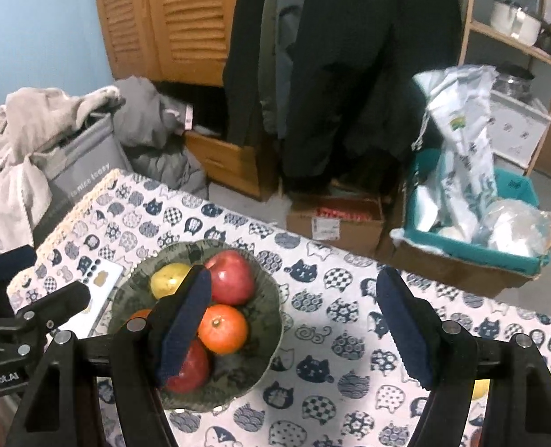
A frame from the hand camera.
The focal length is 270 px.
From the camera, how far is the red apple at (231, 277)?
about 32.8 cm
Estimate the true distance between the red apple at (231, 277) and the cardboard box at (336, 220).
about 45.2 cm
Along the viewing direction, how far away is the teal bin at (474, 234)?
about 45.8 cm
Point (173, 128) vs point (166, 258): is the first one nearer the camera? (Y/N)
N
Between point (357, 419) and the dark patterned bowl at (269, 314), what's closest to the camera?
point (357, 419)
How far back from the lens is the cardboard box at (336, 220)?
about 72.0 cm
point (480, 86) further from lens than point (415, 157)
(Y/N)
N
What is the true 3D distance from the dark patterned bowl at (269, 314) to the teal bin at (474, 234)?
about 43.5 cm
